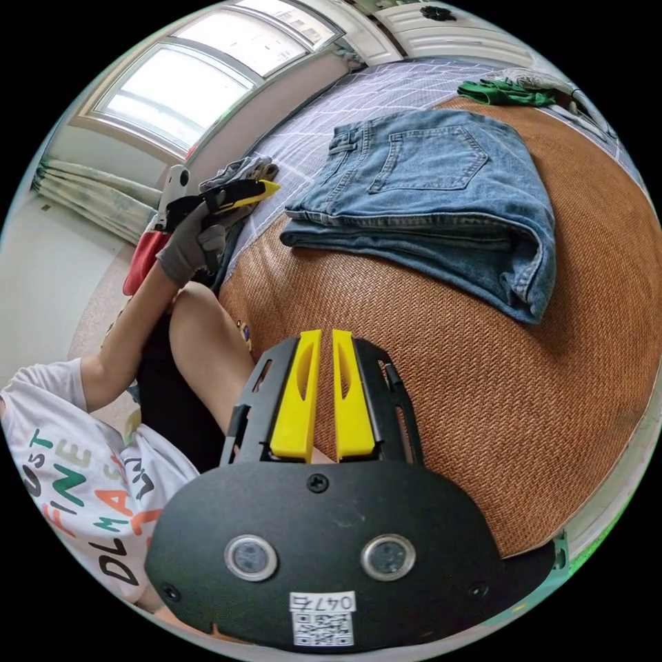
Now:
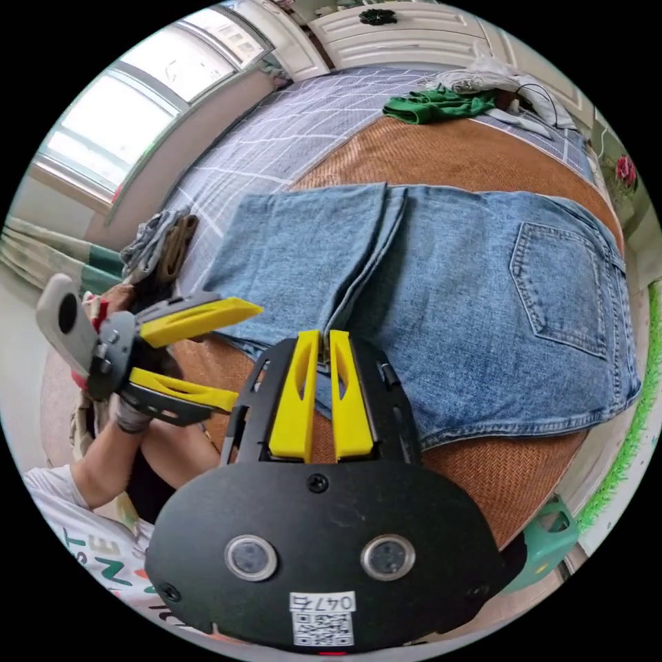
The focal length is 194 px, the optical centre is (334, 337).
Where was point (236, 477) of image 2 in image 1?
on the gripper
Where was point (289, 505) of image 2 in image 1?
on the gripper
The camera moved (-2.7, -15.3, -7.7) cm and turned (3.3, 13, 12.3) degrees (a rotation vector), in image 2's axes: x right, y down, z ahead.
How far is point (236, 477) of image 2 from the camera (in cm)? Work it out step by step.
In image 1: it moves with the camera, so can't triangulate
Depth ~ 4.4 cm
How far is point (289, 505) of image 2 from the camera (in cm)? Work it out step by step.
In image 1: it moves with the camera, so can't triangulate
Depth ~ 4.0 cm
